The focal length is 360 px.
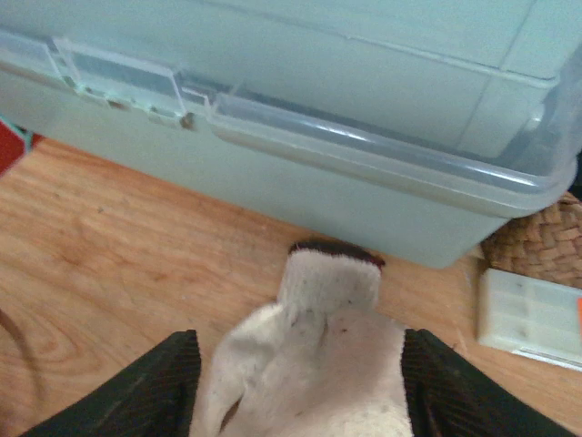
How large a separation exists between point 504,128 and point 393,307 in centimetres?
13.5

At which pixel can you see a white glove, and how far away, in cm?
[309, 300], 23.0 cm

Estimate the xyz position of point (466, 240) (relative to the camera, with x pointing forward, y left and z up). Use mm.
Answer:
(197, -94, -10)

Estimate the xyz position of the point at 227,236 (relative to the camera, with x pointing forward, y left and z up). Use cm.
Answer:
(26.7, 5.2, -1.0)

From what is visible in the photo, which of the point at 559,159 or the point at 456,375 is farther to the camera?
the point at 559,159

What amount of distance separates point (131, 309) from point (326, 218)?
0.473ft

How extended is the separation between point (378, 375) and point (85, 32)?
22.5cm

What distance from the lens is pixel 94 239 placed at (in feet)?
0.873

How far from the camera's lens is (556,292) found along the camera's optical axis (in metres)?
0.222

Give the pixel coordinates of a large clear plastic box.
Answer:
[364,137]

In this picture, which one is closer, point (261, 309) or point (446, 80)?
point (446, 80)

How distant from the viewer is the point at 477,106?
0.139 m

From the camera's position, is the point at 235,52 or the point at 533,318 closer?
the point at 235,52

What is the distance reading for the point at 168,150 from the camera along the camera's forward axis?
0.231m

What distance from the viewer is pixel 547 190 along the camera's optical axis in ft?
0.480

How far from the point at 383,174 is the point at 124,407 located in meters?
0.135

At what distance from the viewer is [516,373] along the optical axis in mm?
214

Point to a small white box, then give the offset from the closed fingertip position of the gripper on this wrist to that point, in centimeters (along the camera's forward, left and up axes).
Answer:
[527,314], offset (12.0, -14.1, -2.3)

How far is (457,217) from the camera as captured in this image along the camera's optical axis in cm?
17.8

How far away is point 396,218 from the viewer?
0.659 feet
